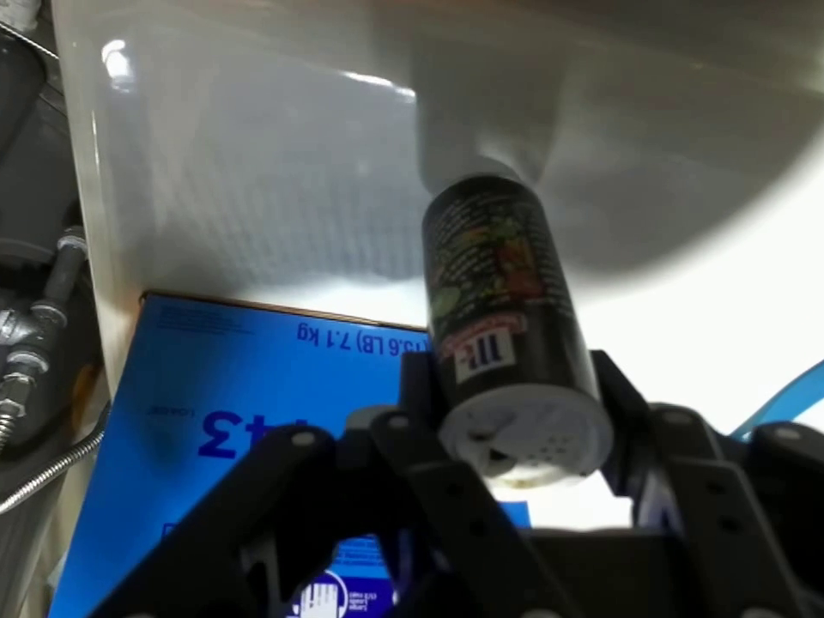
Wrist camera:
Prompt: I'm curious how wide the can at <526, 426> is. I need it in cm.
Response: 3.6 cm

